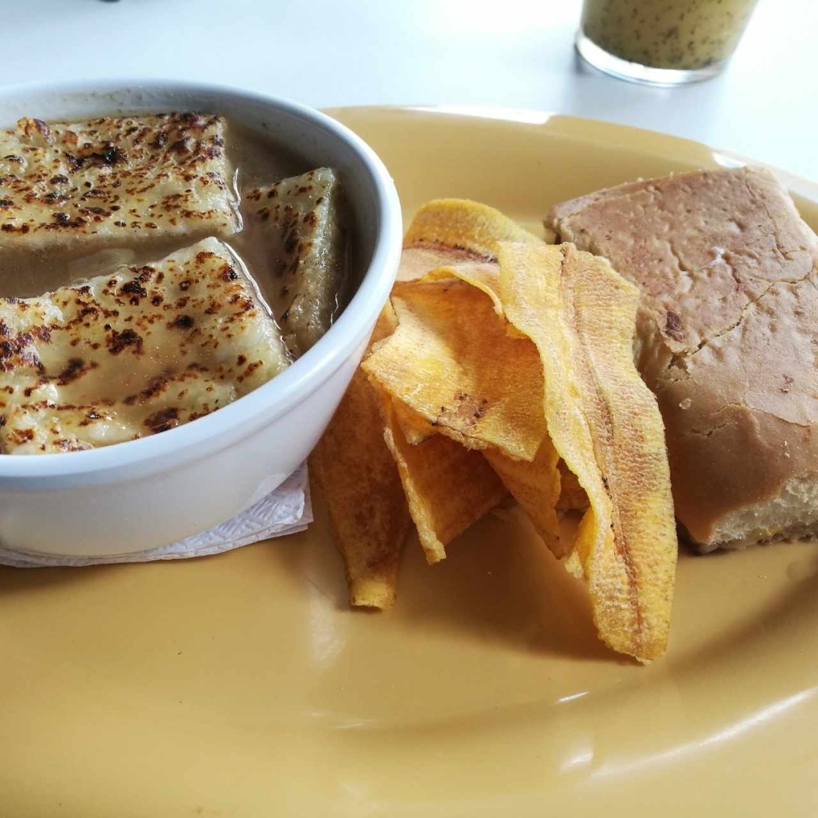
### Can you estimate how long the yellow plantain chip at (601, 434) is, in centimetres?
Roughly 11.7 cm.

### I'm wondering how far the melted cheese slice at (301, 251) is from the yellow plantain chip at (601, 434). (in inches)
Looks like 3.8 in.

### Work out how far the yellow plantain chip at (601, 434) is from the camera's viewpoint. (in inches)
The depth is 13.4 in.

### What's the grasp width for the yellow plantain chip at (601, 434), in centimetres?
3.0 cm

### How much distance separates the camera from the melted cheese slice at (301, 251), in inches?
The camera is 13.1 in from the melted cheese slice at (301, 251).

